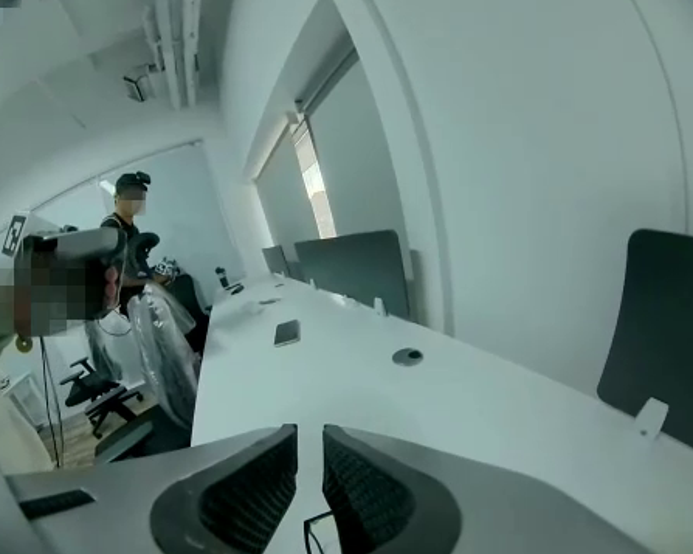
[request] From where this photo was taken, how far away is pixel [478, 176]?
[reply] 44.0 cm, roughly.
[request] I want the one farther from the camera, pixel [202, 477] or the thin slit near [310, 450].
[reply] Probably the thin slit near [310, 450].
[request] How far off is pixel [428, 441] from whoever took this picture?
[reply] Maybe 27.9 cm.
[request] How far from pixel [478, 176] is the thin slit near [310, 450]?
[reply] Just about 57.8 cm.
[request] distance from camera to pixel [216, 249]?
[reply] Looks like 210.7 cm.
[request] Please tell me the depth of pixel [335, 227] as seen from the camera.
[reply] Maybe 127.8 cm.
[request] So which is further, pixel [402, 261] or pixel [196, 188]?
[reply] It's pixel [196, 188].
